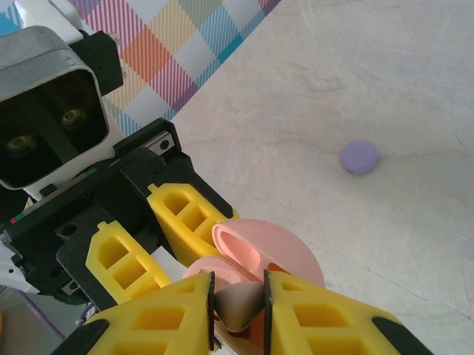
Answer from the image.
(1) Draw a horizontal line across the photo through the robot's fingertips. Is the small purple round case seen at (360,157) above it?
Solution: Yes.
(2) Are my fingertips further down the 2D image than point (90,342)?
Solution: No.
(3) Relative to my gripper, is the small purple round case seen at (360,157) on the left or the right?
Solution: To bring the tool in line with the small purple round case seen at (360,157), nudge it right.
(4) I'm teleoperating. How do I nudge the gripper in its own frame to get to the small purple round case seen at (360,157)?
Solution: The fingertips will meet the small purple round case seen at (360,157) after a gripper-frame move of 16.7 centimetres right, 7.4 centimetres down and 29.5 centimetres forward.
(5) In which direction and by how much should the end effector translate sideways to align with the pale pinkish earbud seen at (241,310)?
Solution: The side offset from the fingertips to the pale pinkish earbud seen at (241,310) works out to 0.1 centimetres right.
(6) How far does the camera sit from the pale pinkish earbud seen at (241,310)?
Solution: The pale pinkish earbud seen at (241,310) sits 8.4 centimetres from the camera.
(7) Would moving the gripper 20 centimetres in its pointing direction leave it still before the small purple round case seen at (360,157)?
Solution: Yes
